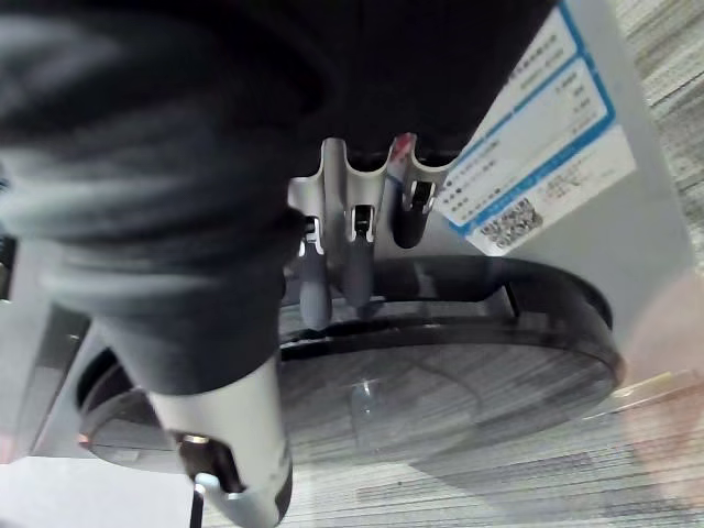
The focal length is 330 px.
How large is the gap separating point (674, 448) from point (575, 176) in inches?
20.97

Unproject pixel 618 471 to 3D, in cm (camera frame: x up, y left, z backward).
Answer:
(-27.9, -39.4, -46.9)

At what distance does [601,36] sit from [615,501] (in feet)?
2.019

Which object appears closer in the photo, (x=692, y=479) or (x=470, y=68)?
(x=470, y=68)

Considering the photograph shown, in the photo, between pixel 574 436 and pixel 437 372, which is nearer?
pixel 437 372

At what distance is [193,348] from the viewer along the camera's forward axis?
5.5 cm

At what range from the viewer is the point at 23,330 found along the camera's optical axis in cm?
16.0

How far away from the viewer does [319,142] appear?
0.062 meters

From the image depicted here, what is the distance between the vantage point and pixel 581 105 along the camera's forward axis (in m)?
0.111

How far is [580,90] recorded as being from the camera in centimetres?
10.8

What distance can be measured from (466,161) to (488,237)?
4.6cm

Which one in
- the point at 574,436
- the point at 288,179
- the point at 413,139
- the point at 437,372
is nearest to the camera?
the point at 288,179

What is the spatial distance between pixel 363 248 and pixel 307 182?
3.8 cm

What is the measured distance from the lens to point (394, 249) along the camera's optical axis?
0.155 metres

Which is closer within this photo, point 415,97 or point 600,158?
point 415,97

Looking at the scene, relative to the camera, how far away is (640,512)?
1.434ft

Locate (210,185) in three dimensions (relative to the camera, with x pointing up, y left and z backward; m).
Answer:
(0.012, 0.018, -0.045)

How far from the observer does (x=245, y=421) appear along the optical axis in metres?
0.065

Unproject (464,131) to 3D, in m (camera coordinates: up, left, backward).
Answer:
(0.036, -0.030, -0.083)

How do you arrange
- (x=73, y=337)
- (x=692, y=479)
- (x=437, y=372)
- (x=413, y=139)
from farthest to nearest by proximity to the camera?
(x=692, y=479) > (x=437, y=372) > (x=73, y=337) > (x=413, y=139)

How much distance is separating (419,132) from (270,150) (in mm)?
45

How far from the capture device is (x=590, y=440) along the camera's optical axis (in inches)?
19.96

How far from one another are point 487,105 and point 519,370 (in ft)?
0.721
